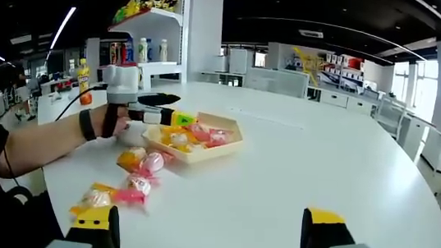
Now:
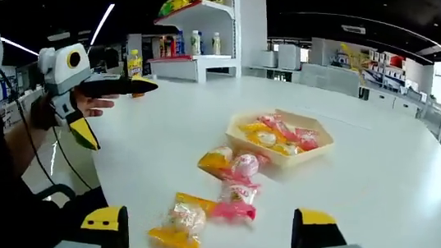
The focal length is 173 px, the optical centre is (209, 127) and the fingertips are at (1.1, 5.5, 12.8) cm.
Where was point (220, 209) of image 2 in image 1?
[120, 195]
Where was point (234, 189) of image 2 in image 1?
[132, 179]
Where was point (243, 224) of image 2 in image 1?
[139, 207]
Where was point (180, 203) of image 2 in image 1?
[93, 189]
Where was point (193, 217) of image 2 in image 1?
[99, 198]
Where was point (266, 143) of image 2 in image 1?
[175, 142]
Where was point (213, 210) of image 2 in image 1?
[115, 195]
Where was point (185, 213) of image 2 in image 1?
[93, 195]
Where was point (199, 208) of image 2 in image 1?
[106, 193]
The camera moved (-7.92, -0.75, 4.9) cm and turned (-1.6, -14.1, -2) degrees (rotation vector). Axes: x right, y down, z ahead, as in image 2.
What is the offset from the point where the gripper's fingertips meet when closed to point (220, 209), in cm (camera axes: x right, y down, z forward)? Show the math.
Match in image 1: (120, 195)
Lens distortion: too large to triangulate
Estimated depth ~ 16.7 cm
Right of the camera ~ 1.1 cm
Down from the camera ~ 8.7 cm
From the fingertips = (right, down, depth) - fingertips = (1.1, 8.7, 16.7) - (1.1, 5.5, 12.8) = (0.0, 3.2, 3.9) cm
Between the fingers? no
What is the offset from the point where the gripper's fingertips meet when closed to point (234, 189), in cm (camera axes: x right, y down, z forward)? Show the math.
Match in image 1: (132, 179)
Lens distortion: too large to triangulate
Estimated depth ~ 18.3 cm
Right of the camera ~ 2.8 cm
Down from the camera ~ 6.9 cm
From the fingertips = (right, down, depth) - fingertips = (2.8, 6.9, 18.3) - (1.1, 5.5, 12.8) = (1.7, 1.4, 5.5) cm
Between the fingers? no
